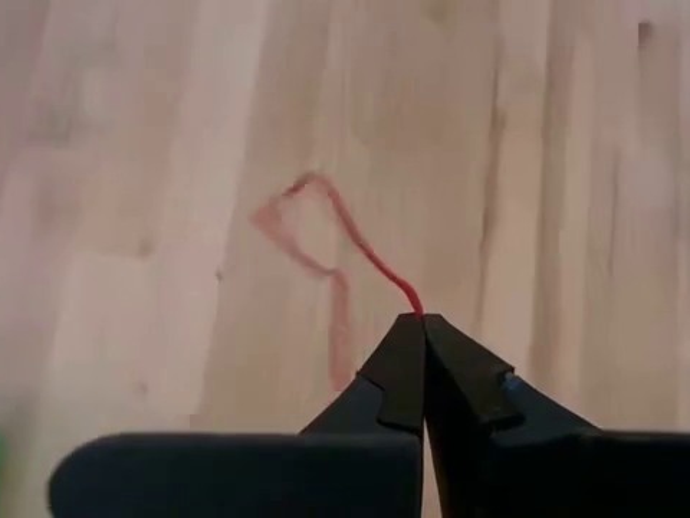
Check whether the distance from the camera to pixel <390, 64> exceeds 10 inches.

yes

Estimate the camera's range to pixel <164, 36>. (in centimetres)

Depth: 34.1 centimetres.

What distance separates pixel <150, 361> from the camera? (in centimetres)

About 30.3 centimetres.

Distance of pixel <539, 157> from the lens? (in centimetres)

That's 37.5 centimetres.

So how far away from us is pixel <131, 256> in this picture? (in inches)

12.3 inches from the camera.

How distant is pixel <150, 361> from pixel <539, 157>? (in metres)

Roughly 0.329 metres in a straight line.

